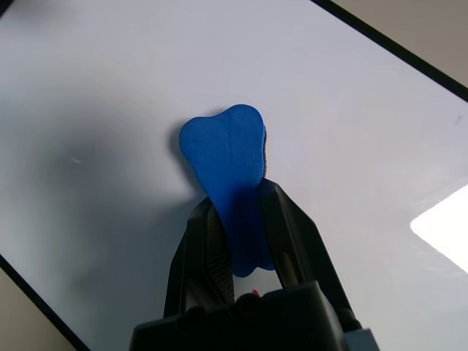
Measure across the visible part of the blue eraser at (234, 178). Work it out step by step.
Real size: about 7.2 cm
Edge pixels: (215, 116), (262, 267)
Size in pixels = sqrt((262 - 215)^2 + (267 - 116)^2) = 158 px
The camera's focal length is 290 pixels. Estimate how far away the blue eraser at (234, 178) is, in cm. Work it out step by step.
Depth = focal length * real size / size in pixels = 290 * 7.2 / 158 = 13.2 cm
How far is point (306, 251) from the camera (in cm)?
8.8
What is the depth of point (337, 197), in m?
0.158
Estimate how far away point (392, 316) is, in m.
0.154
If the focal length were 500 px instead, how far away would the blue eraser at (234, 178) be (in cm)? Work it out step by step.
Depth = focal length * real size / size in pixels = 500 * 7.2 / 158 = 22.8 cm
